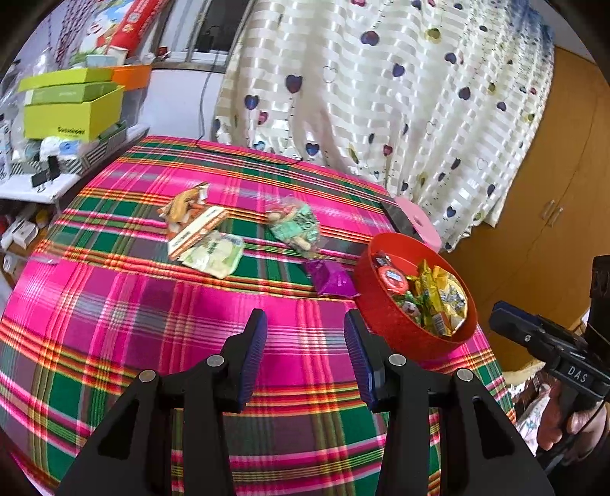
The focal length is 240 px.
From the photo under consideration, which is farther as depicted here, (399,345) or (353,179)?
(353,179)

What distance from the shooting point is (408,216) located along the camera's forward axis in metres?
0.772

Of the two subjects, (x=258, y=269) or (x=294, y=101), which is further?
(x=294, y=101)

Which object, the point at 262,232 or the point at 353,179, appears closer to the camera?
the point at 262,232

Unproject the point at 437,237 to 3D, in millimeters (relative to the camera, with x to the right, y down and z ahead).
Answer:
(487, -66, 748)

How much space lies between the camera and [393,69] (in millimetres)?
521

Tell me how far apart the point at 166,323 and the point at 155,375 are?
0.504 feet

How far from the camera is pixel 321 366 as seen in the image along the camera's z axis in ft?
0.726

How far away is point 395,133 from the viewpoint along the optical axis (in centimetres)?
71.4

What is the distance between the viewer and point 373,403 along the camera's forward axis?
6.3cm

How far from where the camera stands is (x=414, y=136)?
0.718m

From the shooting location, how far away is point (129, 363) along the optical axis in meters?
0.150

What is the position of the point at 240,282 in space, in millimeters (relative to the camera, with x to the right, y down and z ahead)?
(-72, 31, 264)

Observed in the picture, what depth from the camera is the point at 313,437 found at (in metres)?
0.162

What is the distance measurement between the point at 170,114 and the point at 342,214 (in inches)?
26.00

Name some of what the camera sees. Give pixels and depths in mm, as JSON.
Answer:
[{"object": "tabletop", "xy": [114, 324], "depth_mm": 166}]

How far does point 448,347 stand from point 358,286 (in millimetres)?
146

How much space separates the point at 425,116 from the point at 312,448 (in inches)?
36.63
